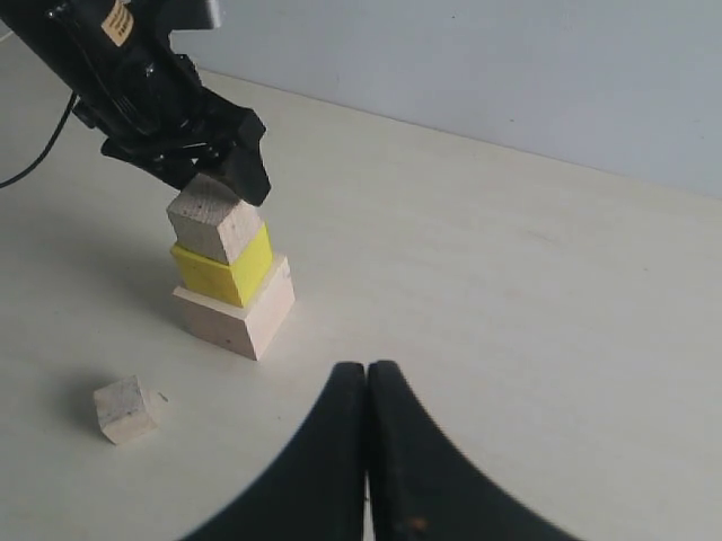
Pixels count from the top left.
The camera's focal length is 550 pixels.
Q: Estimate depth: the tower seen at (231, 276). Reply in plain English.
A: The camera sees the tower seen at (231, 276) at a depth of 46.7 centimeters.
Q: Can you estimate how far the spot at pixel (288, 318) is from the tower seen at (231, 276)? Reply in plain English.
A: Between the tower seen at (231, 276) and the spot at pixel (288, 318), the distance is 14.0 centimeters.
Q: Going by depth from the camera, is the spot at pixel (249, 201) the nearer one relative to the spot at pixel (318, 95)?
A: yes
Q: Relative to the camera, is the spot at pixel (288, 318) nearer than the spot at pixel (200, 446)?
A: no
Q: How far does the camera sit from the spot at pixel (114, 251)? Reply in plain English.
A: The distance between the camera and the spot at pixel (114, 251) comes out to 65.5 centimeters.
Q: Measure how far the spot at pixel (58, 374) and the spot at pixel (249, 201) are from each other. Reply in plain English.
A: The segment joining the spot at pixel (58, 374) and the spot at pixel (249, 201) has a length of 29.9 centimeters.
